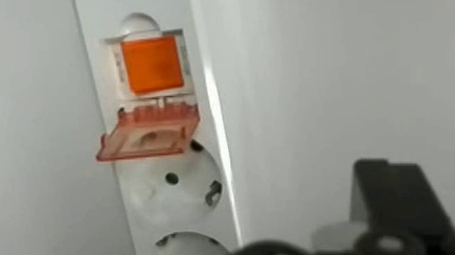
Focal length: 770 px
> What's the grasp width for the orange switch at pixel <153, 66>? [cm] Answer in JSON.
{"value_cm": 2.1}
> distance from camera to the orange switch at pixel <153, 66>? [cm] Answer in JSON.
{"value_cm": 28.1}
